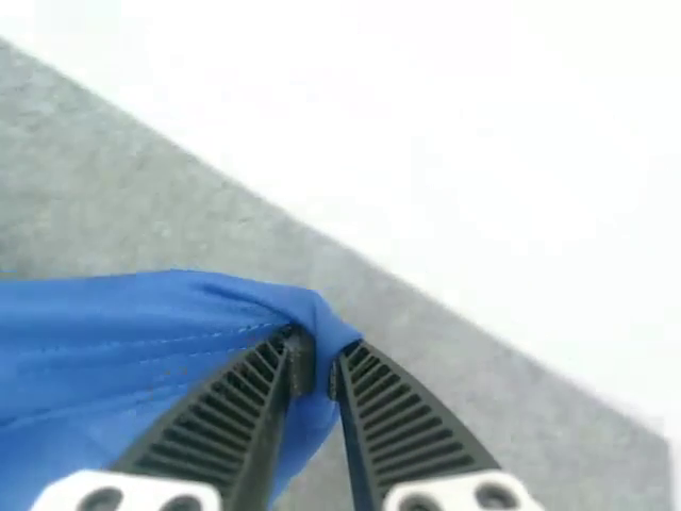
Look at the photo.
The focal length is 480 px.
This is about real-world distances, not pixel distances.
Between point <530, 378> and point <27, 64>, the distance is 47cm.
The range from the camera to point <27, 64> is 32cm.
Comparing point <530, 378> with point <575, 240>, the object at greater depth is point <530, 378>.
From the lens, point <629, 390> is about 46cm away.
Point <30, 177> has a depth from the camera of 29cm.
